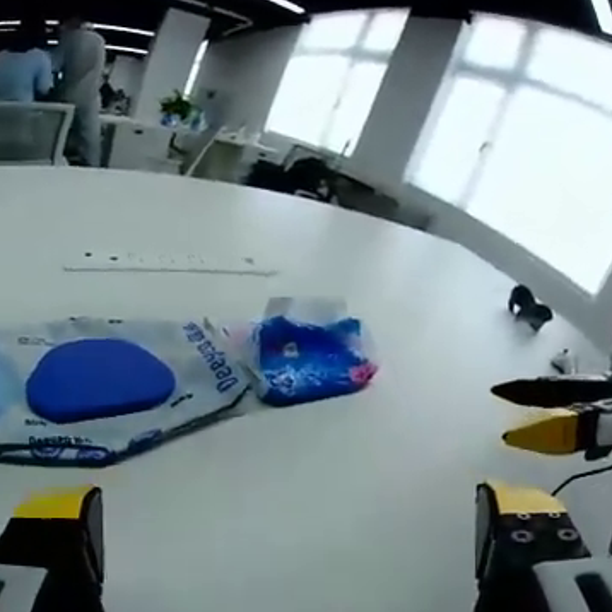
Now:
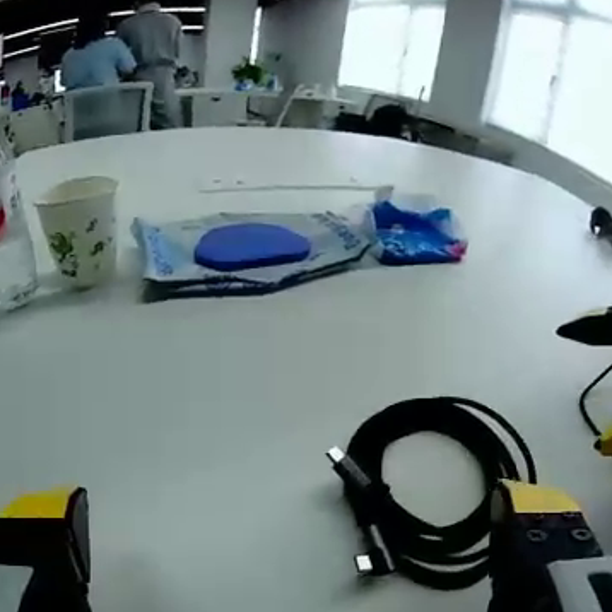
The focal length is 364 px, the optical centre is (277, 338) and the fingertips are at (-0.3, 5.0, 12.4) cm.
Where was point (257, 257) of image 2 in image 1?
[102, 402]
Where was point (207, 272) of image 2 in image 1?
[35, 428]
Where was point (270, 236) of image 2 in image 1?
[126, 364]
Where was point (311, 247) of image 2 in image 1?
[176, 383]
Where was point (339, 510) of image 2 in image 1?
out of view
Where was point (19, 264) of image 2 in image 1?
out of view
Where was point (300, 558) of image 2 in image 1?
out of view
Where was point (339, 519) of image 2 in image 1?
out of view
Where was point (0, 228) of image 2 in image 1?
out of view
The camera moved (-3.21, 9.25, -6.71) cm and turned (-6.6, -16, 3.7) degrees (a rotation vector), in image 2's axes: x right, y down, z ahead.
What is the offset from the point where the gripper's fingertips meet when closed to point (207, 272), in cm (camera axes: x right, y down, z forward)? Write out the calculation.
In image 1: (35, 428)
Lens distortion: too large to triangulate
Depth ≈ 28.9 cm
Right of the camera ≈ -5.7 cm
Down from the camera ≈ -5.3 cm
Offset = (right, down, depth) - fingertips = (-5.7, -5.3, 28.9) - (-0.3, 5.0, 12.4) = (-5.4, -10.3, 16.5) cm
Between the fingers? no
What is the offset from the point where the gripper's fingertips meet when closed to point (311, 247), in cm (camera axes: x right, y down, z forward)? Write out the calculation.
In image 1: (176, 383)
Lens distortion: small
Without the rotation = (176, 383) rotated by (6.6, 16, -3.7) degrees = (282, 343)
Disparity in y = 343 - 247 = 96 px
Pixels from centre = 343 - 338 = 5 px
Depth = (focal length · move down - pixels from centre · move ahead) / disparity = (364 · 9.25 - 5 · (-6.71)) / 96 = (3367 - (-33.55)) / 96 = 3400.55 / 96 = 35.4 cm
Right of the camera ≈ 3.4 cm
Down from the camera ≈ -9.1 cm
Offset = (right, down, depth) - fingertips = (3.4, -9.1, 35.4) - (-0.3, 5.0, 12.4) = (3.7, -14.1, 23.0) cm
Between the fingers? no
